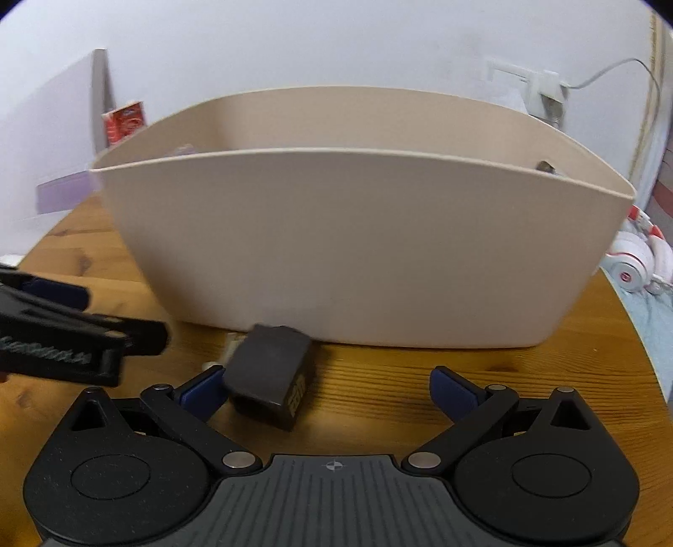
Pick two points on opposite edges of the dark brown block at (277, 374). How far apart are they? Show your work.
Physical size ≈ 3.9 cm
Edges: (229, 357), (307, 386)
Size in the image = √((307 − 229)² + (386 − 357)²) = 83 px
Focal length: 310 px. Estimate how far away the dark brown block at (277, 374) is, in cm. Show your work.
Distance from the camera = focal length × physical size ÷ size in the image = 310 × 3.9 ÷ 83 = 14.6 cm
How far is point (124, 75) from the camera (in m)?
0.44
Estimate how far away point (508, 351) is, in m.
0.17
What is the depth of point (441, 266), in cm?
11.7
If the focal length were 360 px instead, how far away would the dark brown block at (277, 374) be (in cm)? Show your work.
Distance from the camera = focal length × physical size ÷ size in the image = 360 × 3.9 ÷ 83 = 16.9 cm
